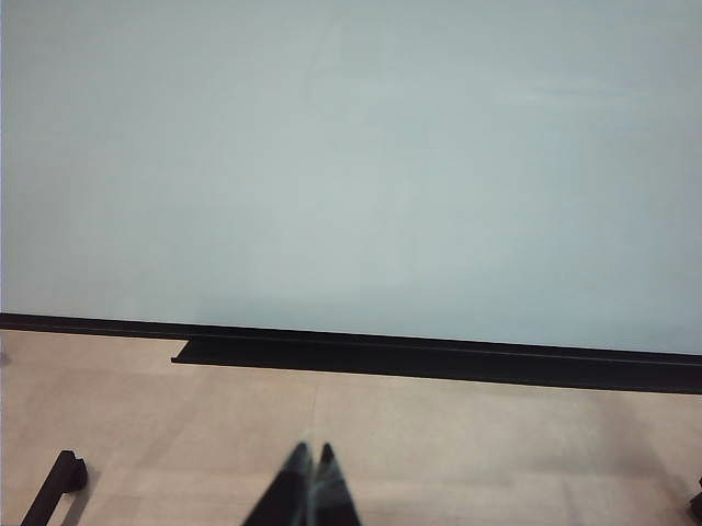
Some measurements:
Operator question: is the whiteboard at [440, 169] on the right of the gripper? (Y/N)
Y
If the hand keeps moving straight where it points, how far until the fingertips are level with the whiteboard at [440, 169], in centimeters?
About 26.5 cm, forward only.
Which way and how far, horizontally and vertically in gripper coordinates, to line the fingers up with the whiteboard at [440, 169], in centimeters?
Go 6.1 cm right and 2.9 cm down.
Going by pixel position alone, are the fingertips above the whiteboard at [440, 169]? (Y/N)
N.
